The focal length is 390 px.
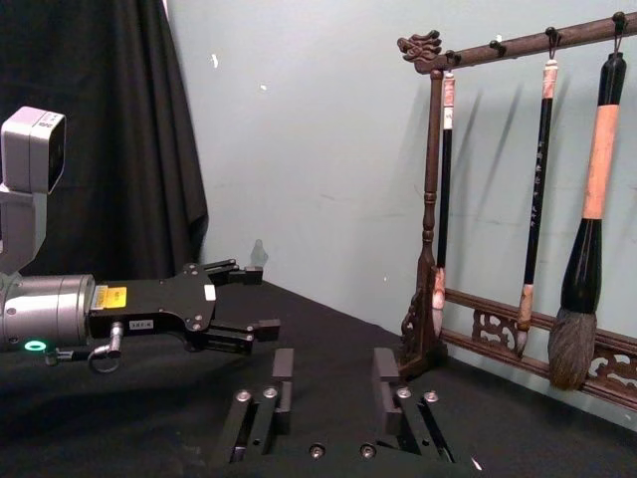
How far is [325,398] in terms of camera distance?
1.334 feet

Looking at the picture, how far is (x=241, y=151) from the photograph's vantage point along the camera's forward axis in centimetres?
79.9

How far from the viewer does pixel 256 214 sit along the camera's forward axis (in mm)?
792

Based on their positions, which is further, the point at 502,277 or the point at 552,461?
the point at 502,277

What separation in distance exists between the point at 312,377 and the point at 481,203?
0.890 feet

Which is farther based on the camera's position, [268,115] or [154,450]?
[268,115]

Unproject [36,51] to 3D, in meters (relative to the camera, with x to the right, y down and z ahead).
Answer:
(-0.542, -0.364, 0.753)

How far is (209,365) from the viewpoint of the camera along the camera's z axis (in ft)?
1.530

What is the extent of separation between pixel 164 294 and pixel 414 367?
274 mm

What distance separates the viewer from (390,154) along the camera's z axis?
0.516m

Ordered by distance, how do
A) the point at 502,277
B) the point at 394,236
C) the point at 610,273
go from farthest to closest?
the point at 394,236, the point at 502,277, the point at 610,273

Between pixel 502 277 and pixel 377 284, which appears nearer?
pixel 502 277

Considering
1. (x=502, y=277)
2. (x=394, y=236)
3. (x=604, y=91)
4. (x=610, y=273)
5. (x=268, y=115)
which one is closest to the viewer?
(x=604, y=91)

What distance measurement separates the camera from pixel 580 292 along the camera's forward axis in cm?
29.4

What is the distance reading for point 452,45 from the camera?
1.414 feet

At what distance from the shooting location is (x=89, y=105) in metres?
0.826

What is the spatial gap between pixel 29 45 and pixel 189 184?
394mm

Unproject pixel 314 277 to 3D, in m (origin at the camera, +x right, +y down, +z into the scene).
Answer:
(-0.004, 0.066, 0.677)

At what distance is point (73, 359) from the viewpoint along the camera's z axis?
0.332m

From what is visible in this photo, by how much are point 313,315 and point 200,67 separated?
62.0 cm

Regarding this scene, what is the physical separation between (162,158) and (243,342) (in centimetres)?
71.8

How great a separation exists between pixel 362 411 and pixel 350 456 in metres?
0.306

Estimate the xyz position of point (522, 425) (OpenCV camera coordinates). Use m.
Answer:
(0.189, 0.172, 0.357)
